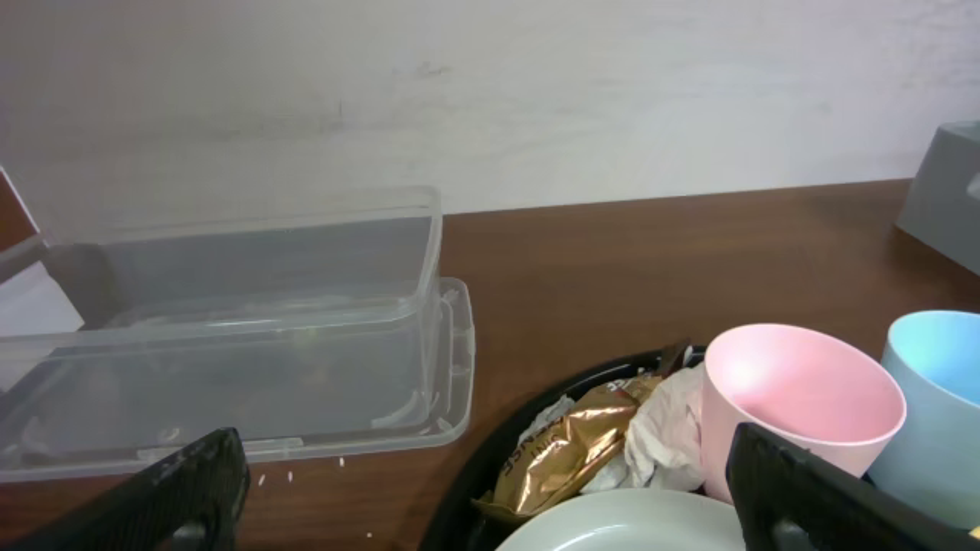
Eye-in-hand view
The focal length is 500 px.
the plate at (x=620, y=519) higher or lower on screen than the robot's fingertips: lower
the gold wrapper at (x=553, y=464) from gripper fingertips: 6.5 inches
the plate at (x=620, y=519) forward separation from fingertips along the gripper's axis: 3.6 inches
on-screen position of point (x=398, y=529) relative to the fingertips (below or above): below
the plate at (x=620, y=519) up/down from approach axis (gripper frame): down: 5.4 inches
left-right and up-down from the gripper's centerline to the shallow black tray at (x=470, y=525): left: 0.4 inches, then down: 6.1 inches
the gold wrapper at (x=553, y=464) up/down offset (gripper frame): down: 4.7 inches
